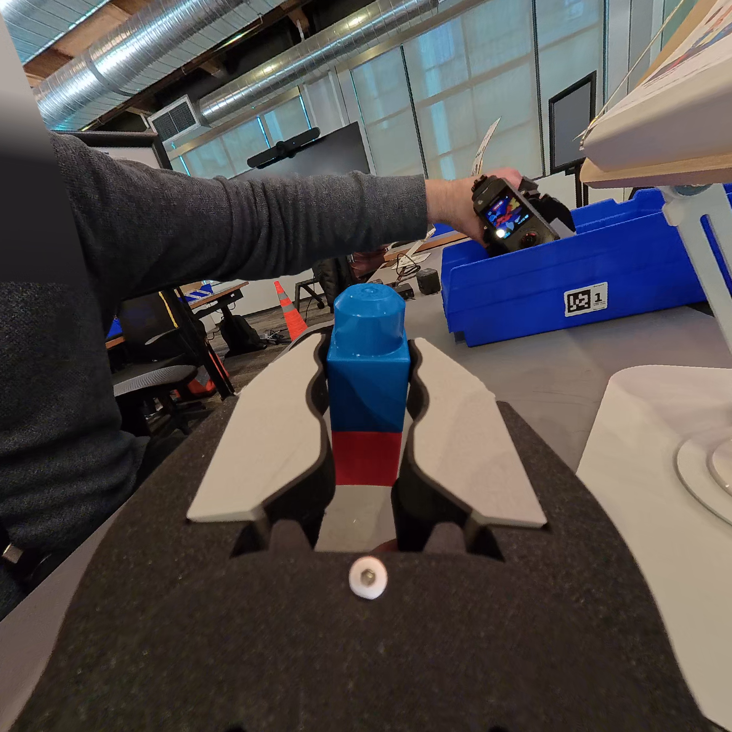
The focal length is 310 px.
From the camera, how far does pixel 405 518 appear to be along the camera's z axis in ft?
0.621

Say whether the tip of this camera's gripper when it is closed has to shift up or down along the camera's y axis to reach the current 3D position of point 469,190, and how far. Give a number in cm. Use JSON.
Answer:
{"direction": "up", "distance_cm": 22.7}

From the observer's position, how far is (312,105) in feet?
13.767

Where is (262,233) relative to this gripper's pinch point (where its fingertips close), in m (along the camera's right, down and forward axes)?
(-0.152, -0.183, 0.304)

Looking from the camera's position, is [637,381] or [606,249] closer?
[637,381]

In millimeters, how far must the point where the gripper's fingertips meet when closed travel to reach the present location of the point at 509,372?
222

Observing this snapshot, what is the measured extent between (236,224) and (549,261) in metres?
0.403

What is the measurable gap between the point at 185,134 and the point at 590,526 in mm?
5780

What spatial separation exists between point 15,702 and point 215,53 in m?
4.877

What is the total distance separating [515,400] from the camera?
270mm

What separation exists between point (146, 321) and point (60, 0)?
2.370 m

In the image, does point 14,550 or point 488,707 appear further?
point 14,550

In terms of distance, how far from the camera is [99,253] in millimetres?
332

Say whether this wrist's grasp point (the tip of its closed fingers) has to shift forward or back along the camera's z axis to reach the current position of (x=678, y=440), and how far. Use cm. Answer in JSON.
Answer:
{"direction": "forward", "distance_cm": 4.2}

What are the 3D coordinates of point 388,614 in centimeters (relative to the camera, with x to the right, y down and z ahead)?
(0.3, 3.7, 4.5)

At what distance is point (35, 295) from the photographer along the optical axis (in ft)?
0.878

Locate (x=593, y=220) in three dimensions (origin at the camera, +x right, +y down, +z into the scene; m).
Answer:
(0.341, -0.218, 0.459)

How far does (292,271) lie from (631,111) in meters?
0.446

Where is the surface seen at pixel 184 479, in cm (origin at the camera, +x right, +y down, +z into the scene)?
(-4.0, 2.5, 6.8)

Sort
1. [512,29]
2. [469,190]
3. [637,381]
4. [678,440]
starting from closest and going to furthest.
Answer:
[678,440]
[637,381]
[469,190]
[512,29]

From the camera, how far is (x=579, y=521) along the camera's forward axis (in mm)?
62

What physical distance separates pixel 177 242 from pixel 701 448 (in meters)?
0.542

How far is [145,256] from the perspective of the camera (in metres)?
0.382

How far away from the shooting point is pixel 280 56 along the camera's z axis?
3612 mm

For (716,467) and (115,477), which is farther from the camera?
(115,477)

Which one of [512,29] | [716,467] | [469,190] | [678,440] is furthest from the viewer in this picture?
[512,29]

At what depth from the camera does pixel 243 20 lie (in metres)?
2.653
